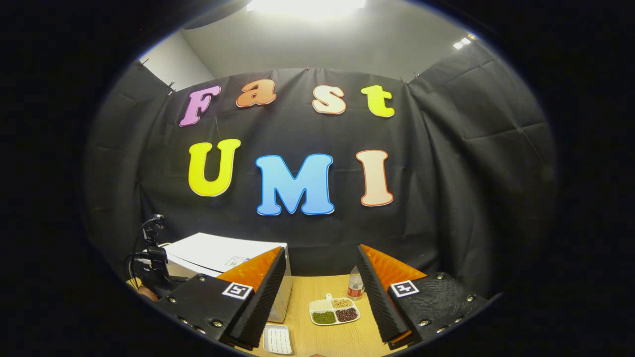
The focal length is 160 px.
What distance is point (353,76) from the camera at (inches)? Round it. Just the number.
32
For this image, determine the depth of point (240,135). I need it in inches. Round it. Just the number.
27
please estimate depth for point (428,111)
I need it in inches. Round it. Just the number.
27
Point (400,198) is how far from the camera (inches)? Round it. Just the number.
28
I'd like to know the distance between point (356,169) and point (400,198). I need it in inches. Round it. Just the number.
11
For this image, determine the depth of point (356,169). I need it in inches. Round it. Just the number.
28
